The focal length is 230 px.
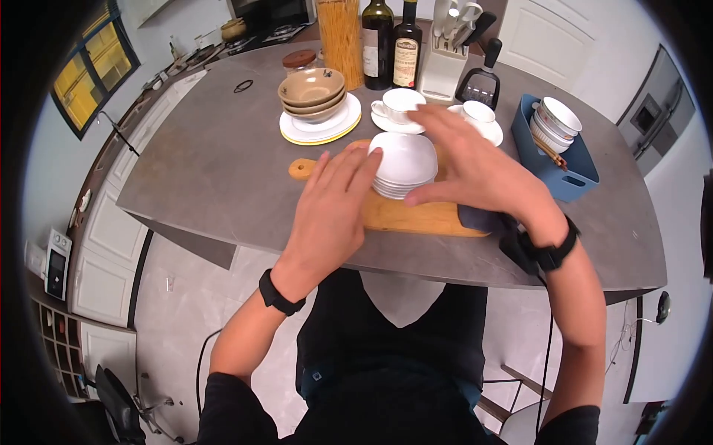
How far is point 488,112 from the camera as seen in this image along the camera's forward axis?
402mm

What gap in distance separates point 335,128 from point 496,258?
1.268ft

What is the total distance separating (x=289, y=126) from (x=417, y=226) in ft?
1.101

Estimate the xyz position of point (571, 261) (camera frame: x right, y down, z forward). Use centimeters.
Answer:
(22.0, 3.9, 17.9)

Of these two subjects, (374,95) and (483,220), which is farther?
(374,95)

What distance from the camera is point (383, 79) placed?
0.495 metres

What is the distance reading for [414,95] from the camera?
16.43 inches

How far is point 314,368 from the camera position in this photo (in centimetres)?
42.5

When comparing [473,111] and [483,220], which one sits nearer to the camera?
[483,220]

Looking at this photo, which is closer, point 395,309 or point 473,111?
point 473,111

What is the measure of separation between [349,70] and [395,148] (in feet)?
1.071

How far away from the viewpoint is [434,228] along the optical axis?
348mm

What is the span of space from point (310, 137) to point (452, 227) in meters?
0.321

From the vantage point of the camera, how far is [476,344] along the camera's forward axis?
495 millimetres

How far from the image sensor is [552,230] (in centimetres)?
18.1

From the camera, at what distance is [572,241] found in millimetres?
177

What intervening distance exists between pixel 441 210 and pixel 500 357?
1216mm

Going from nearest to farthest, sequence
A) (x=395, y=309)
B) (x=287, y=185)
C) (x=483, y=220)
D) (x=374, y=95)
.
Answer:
(x=483, y=220), (x=287, y=185), (x=374, y=95), (x=395, y=309)

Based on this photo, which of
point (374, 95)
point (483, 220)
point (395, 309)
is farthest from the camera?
point (395, 309)

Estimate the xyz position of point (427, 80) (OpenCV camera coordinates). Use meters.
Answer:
(0.133, -0.344, 0.450)

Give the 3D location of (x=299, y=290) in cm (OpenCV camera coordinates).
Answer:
(-8.6, 7.7, 25.6)

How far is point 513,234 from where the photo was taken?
9.68 inches

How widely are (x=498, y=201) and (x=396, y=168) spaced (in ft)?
0.542
